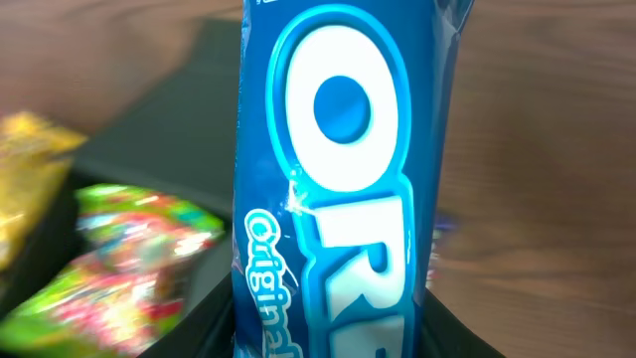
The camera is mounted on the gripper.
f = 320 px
Q: Give the depth of the spot at pixel <279, 316> relative to the camera.
A: 0.069 m.
Q: distance from camera to the spot at pixel <598, 314>?
A: 0.252 m.
Q: I need to know if the spot at pixel <138, 136> is closer than 0.2 m to the camera. Reply YES or NO.
A: NO.
Q: What distance separates the spot at pixel <213, 19> from the camera?
A: 0.420 m.
Q: How far from the camera would you say the spot at pixel <167, 93> is?
A: 0.356 m.
Q: Compute the depth of the spot at pixel <387, 224> in camera coordinates.
A: 0.066 m.
